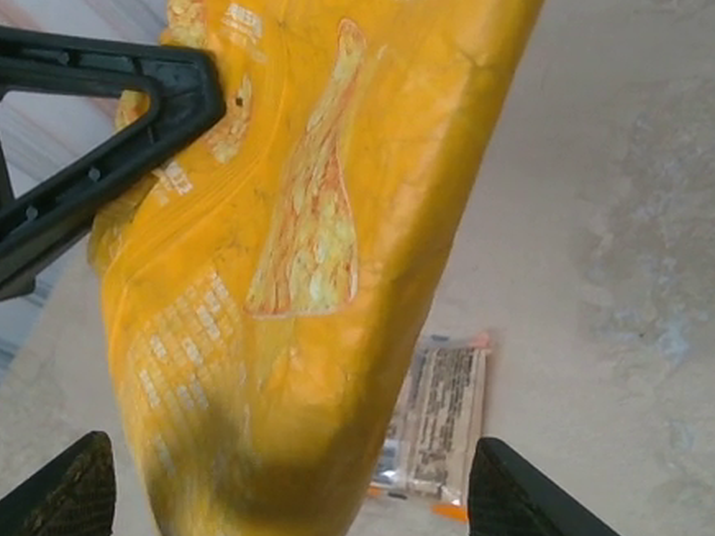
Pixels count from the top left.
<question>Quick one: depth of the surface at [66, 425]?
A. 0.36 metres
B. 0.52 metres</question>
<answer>B</answer>
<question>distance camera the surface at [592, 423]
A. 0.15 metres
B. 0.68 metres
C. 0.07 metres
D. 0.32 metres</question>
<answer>D</answer>
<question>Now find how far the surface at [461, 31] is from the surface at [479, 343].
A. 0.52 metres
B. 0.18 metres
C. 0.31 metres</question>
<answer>C</answer>
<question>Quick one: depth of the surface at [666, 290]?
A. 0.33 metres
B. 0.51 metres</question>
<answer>A</answer>
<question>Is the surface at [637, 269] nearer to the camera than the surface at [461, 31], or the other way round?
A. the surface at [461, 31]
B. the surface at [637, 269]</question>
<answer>A</answer>
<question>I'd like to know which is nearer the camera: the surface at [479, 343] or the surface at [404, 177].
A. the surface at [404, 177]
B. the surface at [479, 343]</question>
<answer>A</answer>
